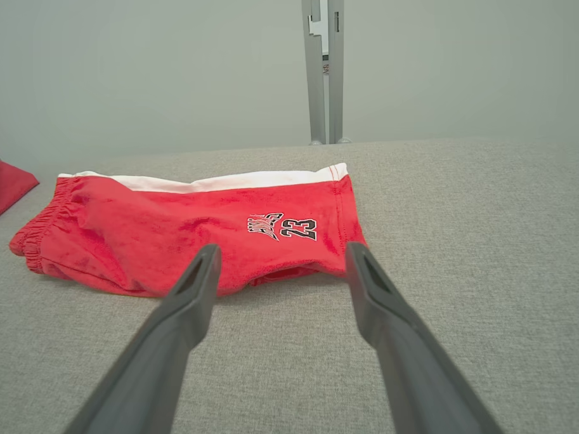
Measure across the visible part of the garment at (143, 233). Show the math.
Real span ≈ 31.8 cm
Opposite edges: (13, 237), (360, 227)
Span in pixels = √((360 − 13)² + (237 − 227)²) = 347 px
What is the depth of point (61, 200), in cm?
30.4
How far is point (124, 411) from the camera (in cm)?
5.6
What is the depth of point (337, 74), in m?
0.688
